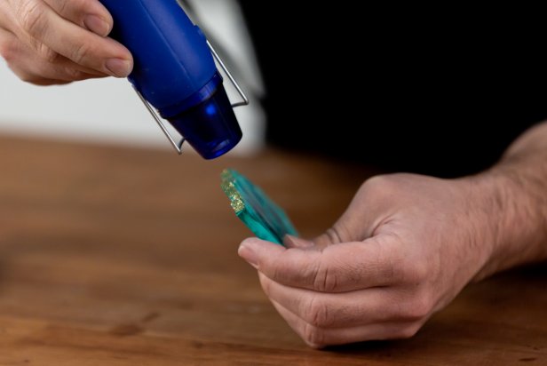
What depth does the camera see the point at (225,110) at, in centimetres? The point at (225,110) has a depth from the camera of 48.0 cm.
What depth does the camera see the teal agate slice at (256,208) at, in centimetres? The teal agate slice at (256,208) has a depth from the camera of 49.5 cm.
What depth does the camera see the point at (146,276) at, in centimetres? The point at (146,276) has a depth from the camera of 57.5 cm.
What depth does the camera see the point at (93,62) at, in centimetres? The point at (93,62) has a depth from the camera of 46.4 cm.
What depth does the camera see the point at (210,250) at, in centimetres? The point at (210,250) has a depth from the camera of 60.2 cm.
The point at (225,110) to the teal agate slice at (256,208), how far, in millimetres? The vector from the point at (225,110) to the teal agate slice at (256,208) has a length of 43 mm.
